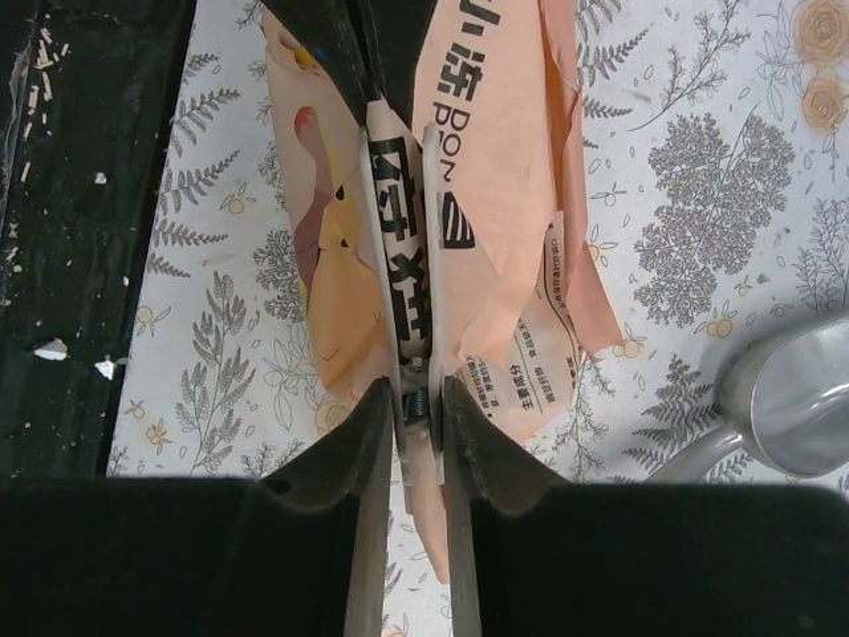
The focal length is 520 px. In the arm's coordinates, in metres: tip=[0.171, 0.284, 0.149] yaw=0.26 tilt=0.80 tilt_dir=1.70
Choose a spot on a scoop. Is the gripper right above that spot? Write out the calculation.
Scoop: at (783, 397)
Where the gripper would land: (420, 391)
Error right in the picture ≈ 0.244 m
Error up in the picture ≈ -0.040 m
Picture right, in the arm's axes = (cos(yaw), sin(yaw)) = (cos(0.26), sin(0.26)) = (0.966, 0.257)
Picture up, in the arm's axes = (-sin(yaw), cos(yaw)) = (-0.257, 0.966)
Move = error right · picture right + error up · picture up = 0.244 · (0.966, 0.257) + (-0.040) · (-0.257, 0.966) = (0.246, 0.024) m
New position = tip + move = (0.171, 0.284) + (0.246, 0.024) = (0.417, 0.308) m
Distance to move = √(0.246² + 0.024²) = 0.247 m
Lined up (within 0.02 m)? 0.247 ≥ 0.02, so no
